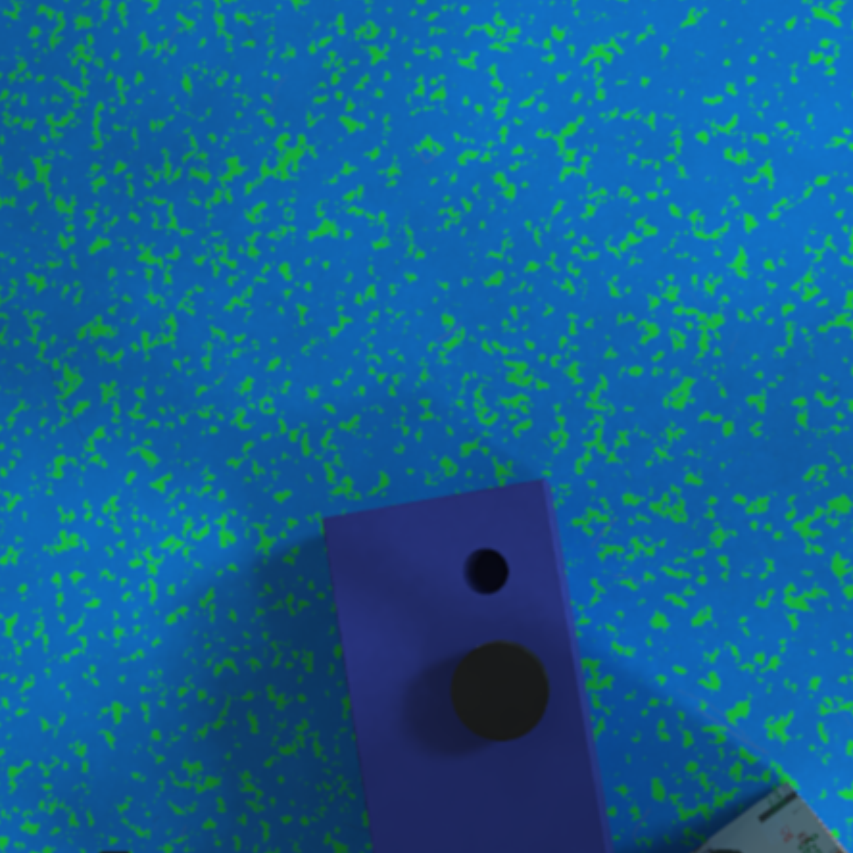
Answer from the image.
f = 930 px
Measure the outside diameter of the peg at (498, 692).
2 centimeters
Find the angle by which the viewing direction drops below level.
77 deg
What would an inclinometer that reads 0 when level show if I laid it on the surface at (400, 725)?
0 deg
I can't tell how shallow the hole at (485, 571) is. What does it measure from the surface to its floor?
2 centimeters
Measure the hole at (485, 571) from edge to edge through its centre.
1 centimeter
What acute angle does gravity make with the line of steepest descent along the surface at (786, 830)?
0 deg
